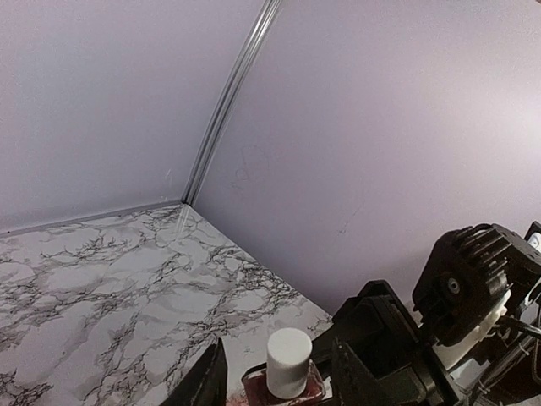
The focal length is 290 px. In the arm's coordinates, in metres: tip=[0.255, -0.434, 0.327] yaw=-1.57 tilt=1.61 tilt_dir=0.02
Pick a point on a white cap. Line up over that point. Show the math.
White cap: pixel (290, 344)
Spot straight below the gripper: (278, 357)
Gap right in the picture ≈ 0.000 m
Gap up in the picture ≈ 0.000 m
Picture right, in the arm's axes = (cos(yaw), sin(yaw)) = (cos(-1.57), sin(-1.57)) = (0.001, -1.000)
Picture up, in the arm's axes = (-sin(yaw), cos(yaw)) = (1.000, 0.001)
Move = gap right * picture right + gap up * picture up = 0.000 * (0.001, -1.000) + 0.000 * (1.000, 0.001) = (0.000, 0.000) m
New position = tip + move = (0.255, -0.434) + (0.000, 0.000) = (0.255, -0.434) m
Length of the move = sqrt(0.000^2 + 0.000^2) = 0.000 m
Lined up before the move (within 0.02 m)? 0.000 < 0.02, so yes
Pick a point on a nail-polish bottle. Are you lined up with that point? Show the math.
Nail-polish bottle: pixel (290, 381)
Spot straight below the gripper: (278, 357)
Gap right in the picture ≈ 0.008 m
Gap up in the picture ≈ -0.005 m
Picture right, in the arm's axes = (cos(yaw), sin(yaw)) = (cos(-1.57), sin(-1.57)) = (0.001, -1.000)
Picture up, in the arm's axes = (-sin(yaw), cos(yaw)) = (1.000, 0.001)
Move = gap right * picture right + gap up * picture up = 0.008 * (0.001, -1.000) + (-0.005) * (1.000, 0.001) = (-0.005, -0.008) m
New position = tip + move = (0.255, -0.434) + (-0.005, -0.008) = (0.250, -0.442) m
Length of the move = sqrt((-0.005)^2 + (-0.008)^2) = 0.009 m
Lined up (within 0.02 m)? 0.009 < 0.02, so yes
